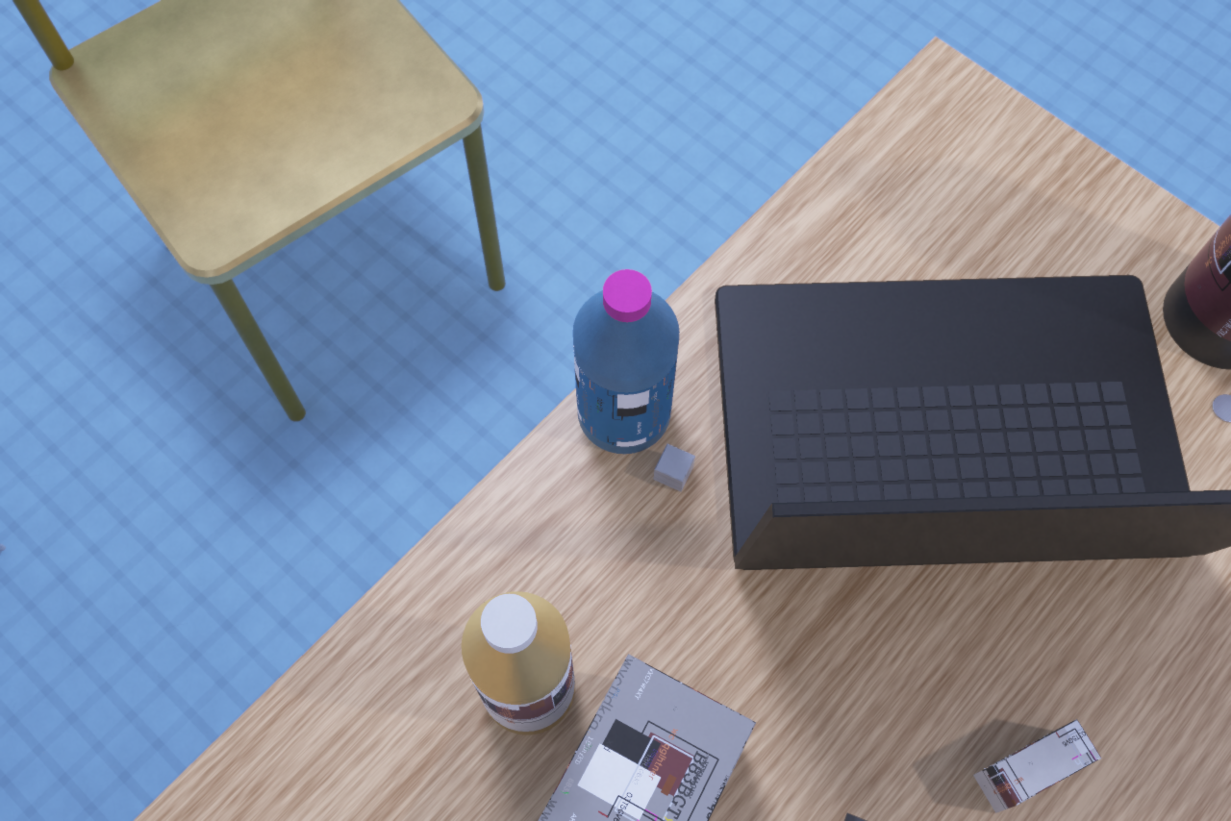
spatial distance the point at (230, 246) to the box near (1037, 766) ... 1.127 meters
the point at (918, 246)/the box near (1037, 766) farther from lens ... the point at (918, 246)
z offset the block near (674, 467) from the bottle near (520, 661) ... 0.191 meters
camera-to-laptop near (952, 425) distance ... 0.913 meters
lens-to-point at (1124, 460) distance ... 0.902 meters
